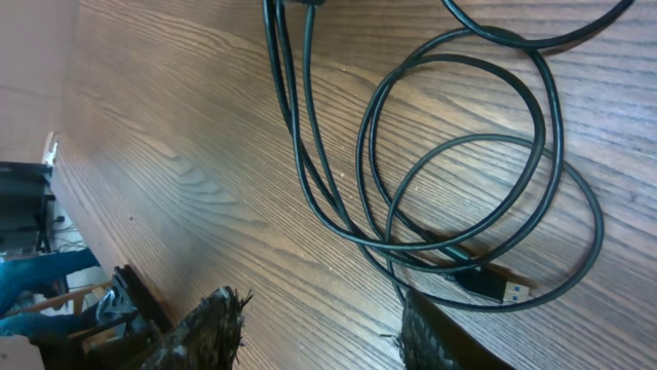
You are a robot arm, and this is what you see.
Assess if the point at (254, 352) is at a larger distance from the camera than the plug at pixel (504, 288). Yes.
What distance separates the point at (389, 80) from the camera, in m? 0.252
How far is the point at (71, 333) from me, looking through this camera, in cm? 35.1
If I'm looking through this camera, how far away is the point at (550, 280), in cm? 19.2
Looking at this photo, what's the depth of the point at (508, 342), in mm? 204
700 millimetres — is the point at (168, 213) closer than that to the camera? Yes.
